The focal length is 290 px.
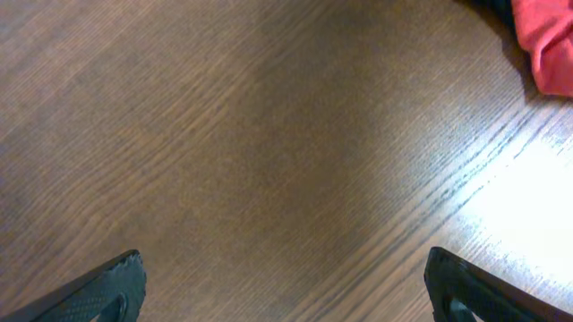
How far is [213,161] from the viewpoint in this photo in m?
0.209

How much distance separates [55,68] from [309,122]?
0.646 ft

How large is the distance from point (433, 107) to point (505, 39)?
0.078 meters

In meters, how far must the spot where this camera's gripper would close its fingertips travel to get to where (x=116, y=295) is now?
0.049

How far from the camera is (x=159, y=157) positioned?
0.689 feet

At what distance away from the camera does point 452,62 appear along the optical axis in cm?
21.5

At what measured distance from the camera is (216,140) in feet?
0.692

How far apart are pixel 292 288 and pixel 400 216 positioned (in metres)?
0.090

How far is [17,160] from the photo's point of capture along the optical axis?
0.211m

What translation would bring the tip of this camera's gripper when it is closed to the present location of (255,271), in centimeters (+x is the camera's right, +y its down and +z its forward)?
(-2.1, 4.2, 10.5)

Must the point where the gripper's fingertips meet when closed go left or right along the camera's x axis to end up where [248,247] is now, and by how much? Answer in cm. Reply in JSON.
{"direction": "left", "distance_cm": 2.6}

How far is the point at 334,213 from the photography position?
204 mm

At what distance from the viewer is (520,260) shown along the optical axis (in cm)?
19.8

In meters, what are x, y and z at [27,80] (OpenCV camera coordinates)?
(-0.197, -0.062, 0.218)

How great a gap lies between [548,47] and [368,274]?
0.202 metres

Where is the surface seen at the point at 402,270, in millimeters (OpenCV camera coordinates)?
(79, 75, 199)

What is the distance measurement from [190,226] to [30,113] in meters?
0.149

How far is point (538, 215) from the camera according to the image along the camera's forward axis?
201 millimetres

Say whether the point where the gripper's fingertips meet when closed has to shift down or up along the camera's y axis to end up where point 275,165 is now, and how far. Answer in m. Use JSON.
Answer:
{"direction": "up", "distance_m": 0.031}

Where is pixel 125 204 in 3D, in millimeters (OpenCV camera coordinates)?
(-116, 30, 207)

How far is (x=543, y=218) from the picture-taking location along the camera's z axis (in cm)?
20.1
